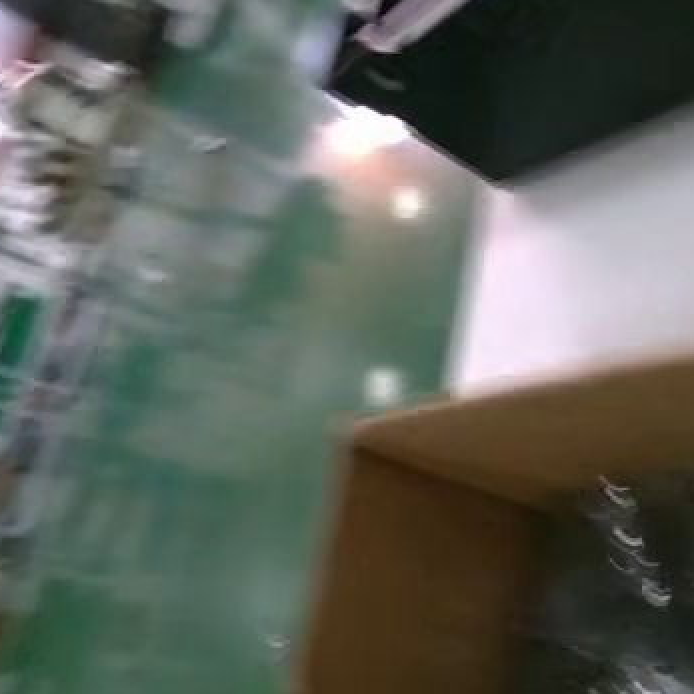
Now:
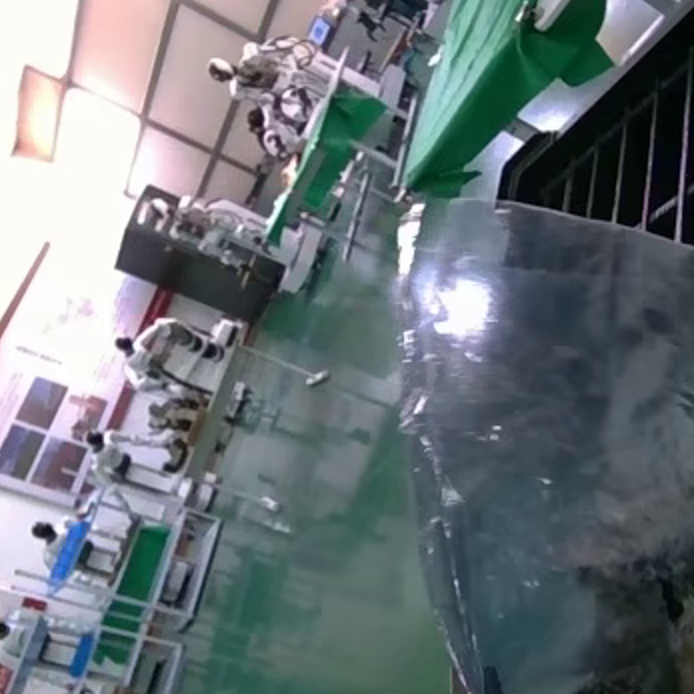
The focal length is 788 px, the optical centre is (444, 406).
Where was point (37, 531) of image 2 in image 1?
out of view
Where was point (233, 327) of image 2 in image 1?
[117, 73]
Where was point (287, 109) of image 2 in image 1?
out of view
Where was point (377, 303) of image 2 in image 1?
[281, 70]
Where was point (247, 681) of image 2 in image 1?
[125, 457]
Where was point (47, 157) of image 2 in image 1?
out of view
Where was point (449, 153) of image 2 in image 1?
out of view
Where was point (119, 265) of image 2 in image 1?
out of view
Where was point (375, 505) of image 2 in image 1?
[266, 283]
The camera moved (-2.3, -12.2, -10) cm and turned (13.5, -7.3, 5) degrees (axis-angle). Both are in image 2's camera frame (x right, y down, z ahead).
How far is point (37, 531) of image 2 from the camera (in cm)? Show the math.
Same point in image 1: out of view, so can't triangulate
Estimated depth ~ 627.7 cm
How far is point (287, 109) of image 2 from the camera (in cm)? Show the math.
Same point in image 1: out of view, so can't triangulate
Estimated depth ~ 605.2 cm
